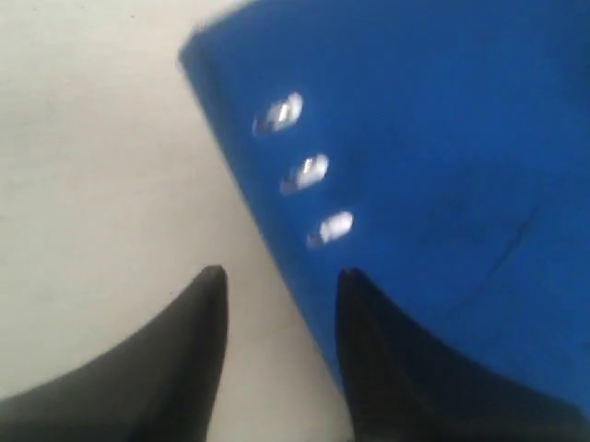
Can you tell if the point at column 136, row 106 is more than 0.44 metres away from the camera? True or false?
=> false
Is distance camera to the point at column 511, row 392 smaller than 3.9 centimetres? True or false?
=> false
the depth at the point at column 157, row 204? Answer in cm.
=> 21.9 centimetres
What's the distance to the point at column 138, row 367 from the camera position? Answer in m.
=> 0.068 metres
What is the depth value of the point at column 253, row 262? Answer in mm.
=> 219 millimetres
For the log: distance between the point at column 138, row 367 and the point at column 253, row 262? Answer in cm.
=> 15.1 centimetres
